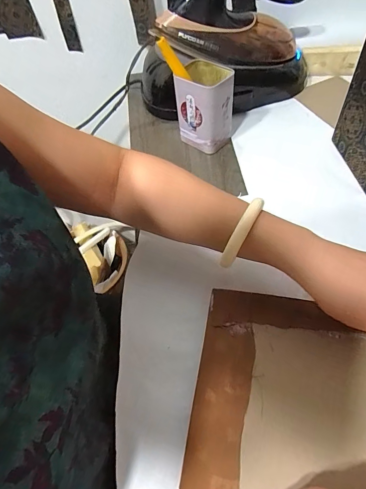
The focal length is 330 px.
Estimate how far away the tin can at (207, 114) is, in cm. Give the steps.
Opposite edges: (205, 62), (205, 154)
Real size ≈ 13.8 cm
Apparent size = 154 - 62 = 92 px
Depth = focal length * real size / apparent size = 330 * 13.8 / 92 = 49.5 cm
